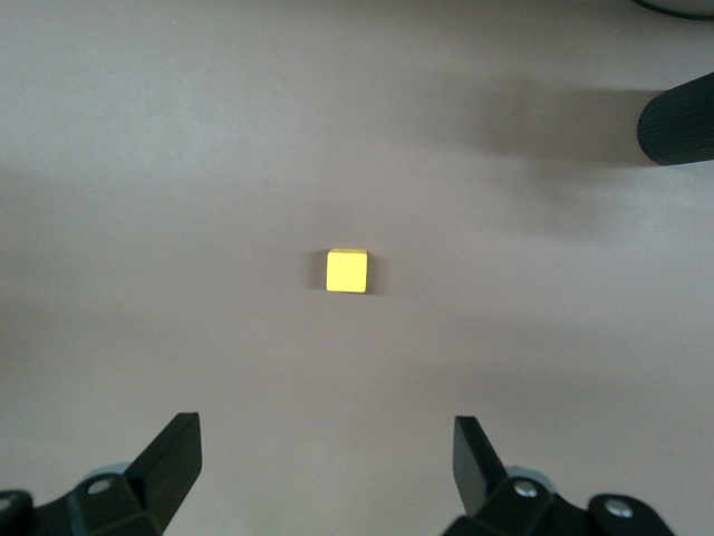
<question>To pick up the block, how wide is it across?
1. 0.053 m 2. 0.012 m 3. 0.025 m</question>
<answer>1</answer>
